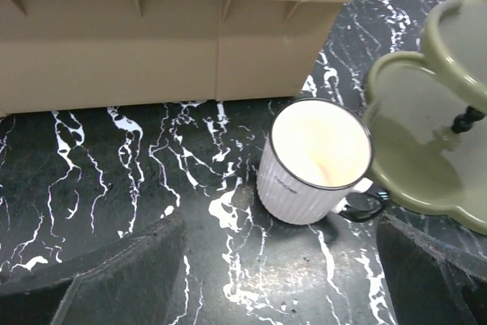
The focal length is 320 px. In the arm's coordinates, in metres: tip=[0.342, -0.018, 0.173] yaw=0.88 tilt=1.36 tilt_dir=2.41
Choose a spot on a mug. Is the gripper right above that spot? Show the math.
Mug: pixel (318, 150)
Where the gripper would land: (244, 280)
Error right in the image ≈ 0.044 m
Error up in the image ≈ 0.085 m
Image right, in the arm's axes = (cos(yaw), sin(yaw)) = (cos(0.88), sin(0.88)) = (0.637, 0.771)
Image up, in the arm's axes = (-sin(yaw), cos(yaw)) = (-0.771, 0.637)
Move = error right × image right + error up × image up = 0.044 × (0.637, 0.771) + 0.085 × (-0.771, 0.637) = (-0.038, 0.088) m
Goal = tip + move = (0.342, -0.018) + (-0.038, 0.088) = (0.304, 0.070) m
Distance to move = √((-0.038)² + 0.088²) = 0.096 m
Lined up (within 0.02 m)? 0.096 ≥ 0.02, so no
